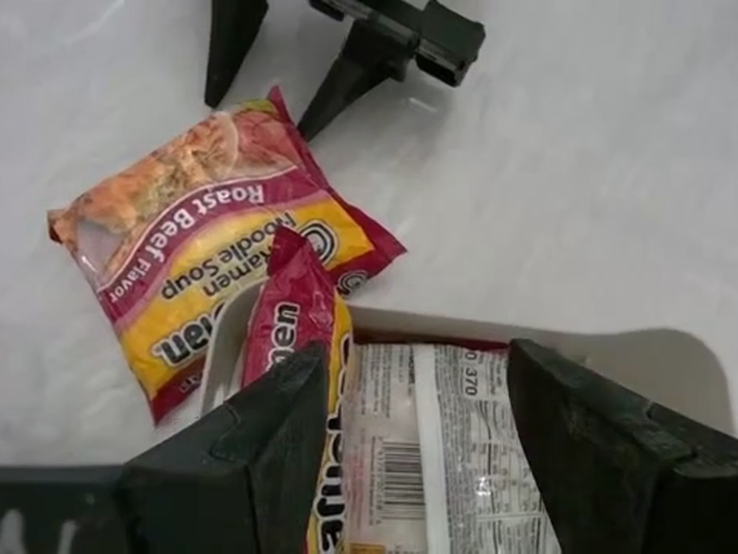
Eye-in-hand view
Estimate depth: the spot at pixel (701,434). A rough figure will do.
Estimated at 6 cm.
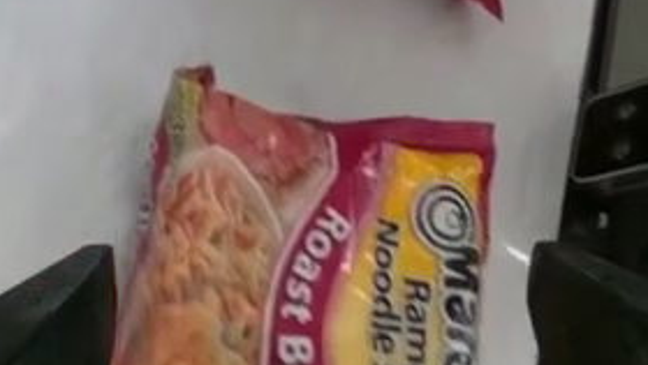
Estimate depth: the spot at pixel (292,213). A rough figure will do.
Estimated at 20 cm.
